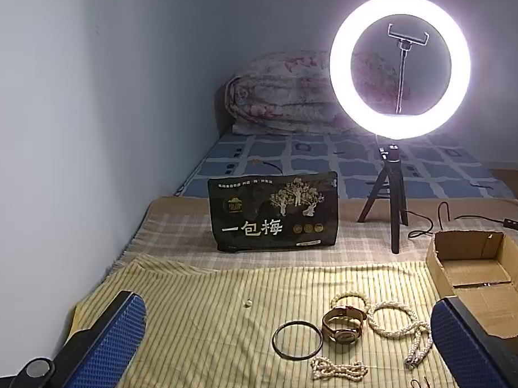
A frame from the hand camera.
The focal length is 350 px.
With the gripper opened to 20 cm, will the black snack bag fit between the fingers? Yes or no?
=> yes
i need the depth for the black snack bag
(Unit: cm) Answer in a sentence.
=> It's roughly 62.7 cm from the lens.
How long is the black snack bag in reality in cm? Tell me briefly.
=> Roughly 23.3 cm.
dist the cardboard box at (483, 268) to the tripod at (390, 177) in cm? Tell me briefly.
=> About 25.2 cm.
